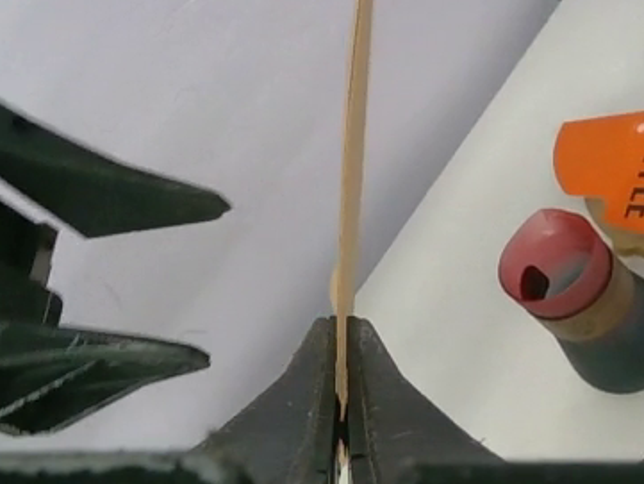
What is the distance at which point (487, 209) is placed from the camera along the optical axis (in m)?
0.720

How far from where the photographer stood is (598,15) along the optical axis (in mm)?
766

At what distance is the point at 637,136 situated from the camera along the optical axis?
555 mm

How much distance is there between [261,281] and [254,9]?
0.293 m

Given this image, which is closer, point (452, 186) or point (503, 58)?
point (452, 186)

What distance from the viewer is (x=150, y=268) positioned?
0.740 metres

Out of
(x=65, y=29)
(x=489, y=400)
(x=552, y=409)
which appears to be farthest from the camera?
(x=65, y=29)

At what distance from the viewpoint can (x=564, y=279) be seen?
503 millimetres

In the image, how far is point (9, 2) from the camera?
2.020 ft

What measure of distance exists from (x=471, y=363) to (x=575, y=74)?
13.44 inches

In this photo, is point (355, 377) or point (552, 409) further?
point (552, 409)

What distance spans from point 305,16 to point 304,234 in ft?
0.781

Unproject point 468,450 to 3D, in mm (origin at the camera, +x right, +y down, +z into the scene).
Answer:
(17, 24, 78)

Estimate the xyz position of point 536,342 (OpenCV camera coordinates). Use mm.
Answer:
(183, 85, 586)

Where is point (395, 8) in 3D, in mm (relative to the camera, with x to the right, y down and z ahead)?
(82, -260, 777)

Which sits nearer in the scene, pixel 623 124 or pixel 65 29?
pixel 623 124

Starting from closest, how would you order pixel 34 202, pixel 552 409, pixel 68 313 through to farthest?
pixel 34 202 < pixel 552 409 < pixel 68 313

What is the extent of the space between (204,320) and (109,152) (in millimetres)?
212

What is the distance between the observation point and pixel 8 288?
280 mm

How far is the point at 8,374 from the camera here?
0.826 ft

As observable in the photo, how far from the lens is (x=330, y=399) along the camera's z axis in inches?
3.94

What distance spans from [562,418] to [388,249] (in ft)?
1.217

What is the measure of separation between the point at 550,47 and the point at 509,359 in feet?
1.303
